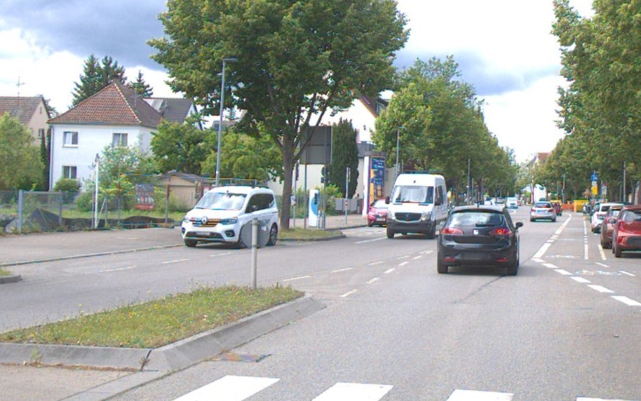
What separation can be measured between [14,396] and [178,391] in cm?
121

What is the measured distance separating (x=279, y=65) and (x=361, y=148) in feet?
140

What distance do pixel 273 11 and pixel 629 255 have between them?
14783 mm

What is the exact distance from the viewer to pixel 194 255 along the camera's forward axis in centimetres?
2780

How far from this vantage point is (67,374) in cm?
904

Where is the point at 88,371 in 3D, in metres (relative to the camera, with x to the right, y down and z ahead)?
(-2.01, 1.42, 9.18)

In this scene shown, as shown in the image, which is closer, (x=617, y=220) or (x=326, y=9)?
(x=617, y=220)

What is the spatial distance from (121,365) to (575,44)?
1026 inches

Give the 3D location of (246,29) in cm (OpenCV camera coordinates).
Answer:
(-254, -564, 3594)

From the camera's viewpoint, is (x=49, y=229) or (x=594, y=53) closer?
(x=594, y=53)

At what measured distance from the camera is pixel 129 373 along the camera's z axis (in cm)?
906

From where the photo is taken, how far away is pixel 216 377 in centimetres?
887

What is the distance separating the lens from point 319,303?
1443 centimetres

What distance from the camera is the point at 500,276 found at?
21.0m

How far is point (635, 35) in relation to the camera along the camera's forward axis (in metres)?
29.6

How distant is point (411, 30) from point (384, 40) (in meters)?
1.14

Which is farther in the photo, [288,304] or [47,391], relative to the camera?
[288,304]

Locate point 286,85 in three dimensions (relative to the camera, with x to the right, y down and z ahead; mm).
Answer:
(-1353, -4437, 41823)

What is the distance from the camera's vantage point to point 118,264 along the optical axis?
24.3 m

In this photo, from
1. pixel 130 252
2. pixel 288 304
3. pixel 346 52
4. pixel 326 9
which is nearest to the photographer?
pixel 288 304

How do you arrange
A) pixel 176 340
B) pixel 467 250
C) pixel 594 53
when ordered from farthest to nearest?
pixel 594 53 > pixel 467 250 > pixel 176 340

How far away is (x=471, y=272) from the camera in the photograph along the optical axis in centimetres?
2171

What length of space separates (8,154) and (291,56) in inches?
1863
